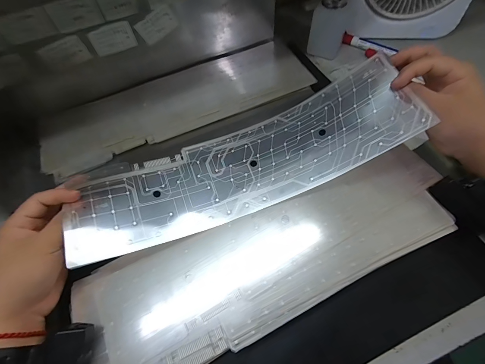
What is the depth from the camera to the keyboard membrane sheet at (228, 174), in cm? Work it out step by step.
Opposite edges: (63, 248), (420, 100)
Real size across the view: about 45.7 cm
Apparent size = sqrt((420 - 63)^2 + (248 - 100)^2) = 386 px
Focal length: about 270 px
Depth = focal length * real size / apparent size = 270 * 45.7 / 386 = 32.0 cm
